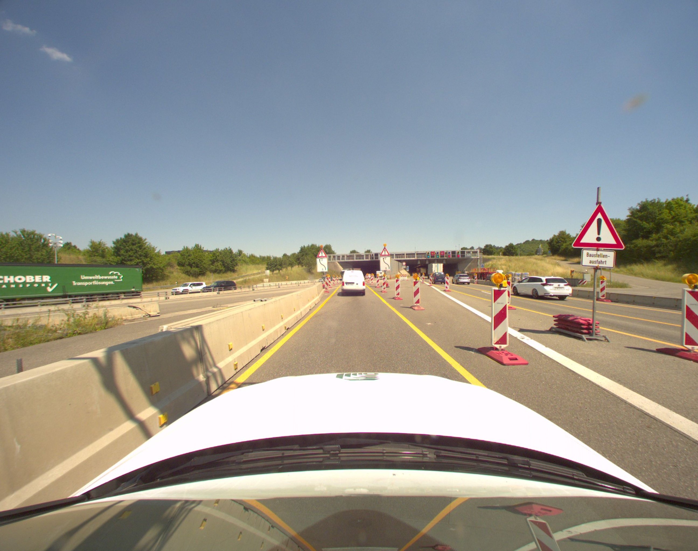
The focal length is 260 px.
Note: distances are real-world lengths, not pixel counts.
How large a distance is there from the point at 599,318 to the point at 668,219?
5765 cm

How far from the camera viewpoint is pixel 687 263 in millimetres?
35910

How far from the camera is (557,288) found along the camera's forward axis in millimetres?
15245

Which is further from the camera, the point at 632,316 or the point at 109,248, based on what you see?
the point at 109,248

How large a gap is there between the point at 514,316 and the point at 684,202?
6384 cm

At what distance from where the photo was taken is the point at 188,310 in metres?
12.2

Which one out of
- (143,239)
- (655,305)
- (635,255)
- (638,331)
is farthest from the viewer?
(143,239)

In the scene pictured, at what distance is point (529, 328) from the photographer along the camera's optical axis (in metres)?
7.36

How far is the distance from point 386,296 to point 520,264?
64713 mm

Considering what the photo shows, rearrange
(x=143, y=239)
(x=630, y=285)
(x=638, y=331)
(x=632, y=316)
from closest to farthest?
(x=638, y=331) < (x=632, y=316) < (x=630, y=285) < (x=143, y=239)

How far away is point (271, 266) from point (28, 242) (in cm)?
4703

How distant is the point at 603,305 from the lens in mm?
13358

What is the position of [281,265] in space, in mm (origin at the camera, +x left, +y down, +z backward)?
(22019, -2502, -79414)

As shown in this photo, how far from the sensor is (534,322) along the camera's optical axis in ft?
27.2

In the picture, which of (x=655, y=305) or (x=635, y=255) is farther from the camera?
(x=635, y=255)

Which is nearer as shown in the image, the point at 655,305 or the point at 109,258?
the point at 655,305

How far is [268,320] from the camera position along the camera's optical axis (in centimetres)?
603

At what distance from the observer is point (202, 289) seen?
34.5 m

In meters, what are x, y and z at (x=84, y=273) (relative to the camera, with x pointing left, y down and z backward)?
(28.70, -0.03, -27.81)

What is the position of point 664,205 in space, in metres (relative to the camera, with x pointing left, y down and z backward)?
(-53.84, -11.82, -45.33)

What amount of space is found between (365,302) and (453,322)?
21.7 ft

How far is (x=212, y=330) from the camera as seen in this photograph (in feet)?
12.2

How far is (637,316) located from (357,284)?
43.7 ft
